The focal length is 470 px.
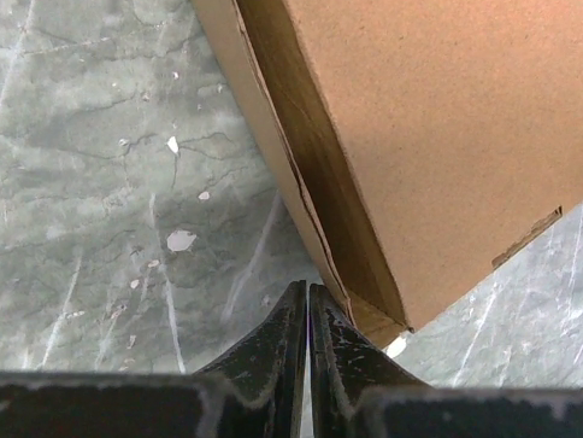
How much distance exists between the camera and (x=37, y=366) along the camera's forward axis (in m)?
0.136

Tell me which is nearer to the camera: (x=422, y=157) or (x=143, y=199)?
(x=422, y=157)

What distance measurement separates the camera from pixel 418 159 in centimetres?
10.9

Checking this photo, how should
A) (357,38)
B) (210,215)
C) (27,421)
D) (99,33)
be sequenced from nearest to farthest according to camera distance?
(27,421)
(357,38)
(99,33)
(210,215)

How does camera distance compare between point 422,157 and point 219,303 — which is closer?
point 422,157

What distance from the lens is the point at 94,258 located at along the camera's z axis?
135 mm

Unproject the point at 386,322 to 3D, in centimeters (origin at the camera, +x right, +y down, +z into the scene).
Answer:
(2.5, 2.8, 12.5)

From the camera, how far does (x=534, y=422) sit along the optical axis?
3.0cm

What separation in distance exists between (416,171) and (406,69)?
0.023m

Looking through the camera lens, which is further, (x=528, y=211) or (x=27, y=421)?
(x=528, y=211)

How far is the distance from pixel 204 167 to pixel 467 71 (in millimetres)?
77

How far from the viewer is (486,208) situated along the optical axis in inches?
4.83

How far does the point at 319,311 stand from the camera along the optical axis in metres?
0.117

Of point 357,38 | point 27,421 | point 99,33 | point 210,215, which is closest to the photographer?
point 27,421

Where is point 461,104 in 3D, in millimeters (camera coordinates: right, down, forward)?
(40, -27, 111)

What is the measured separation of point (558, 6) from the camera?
0.383 feet

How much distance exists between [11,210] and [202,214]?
0.164 feet

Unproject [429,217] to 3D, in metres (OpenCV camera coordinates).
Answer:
(0.034, 0.000, 0.115)

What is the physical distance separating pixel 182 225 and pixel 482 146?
87 mm

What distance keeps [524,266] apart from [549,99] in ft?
0.399

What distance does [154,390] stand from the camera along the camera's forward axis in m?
0.033

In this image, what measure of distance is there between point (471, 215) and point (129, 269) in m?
0.098

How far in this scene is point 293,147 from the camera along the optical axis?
0.118m
